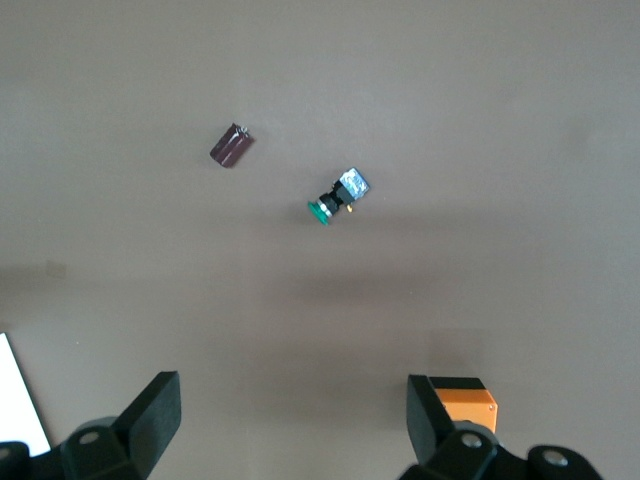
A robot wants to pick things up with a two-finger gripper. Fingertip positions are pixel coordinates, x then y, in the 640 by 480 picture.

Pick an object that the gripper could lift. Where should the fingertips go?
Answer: [[218, 133], [248, 160]]

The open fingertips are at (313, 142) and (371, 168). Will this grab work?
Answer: No

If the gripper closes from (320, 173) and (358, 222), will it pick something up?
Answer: Yes

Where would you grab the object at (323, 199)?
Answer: [[326, 179], [355, 215]]

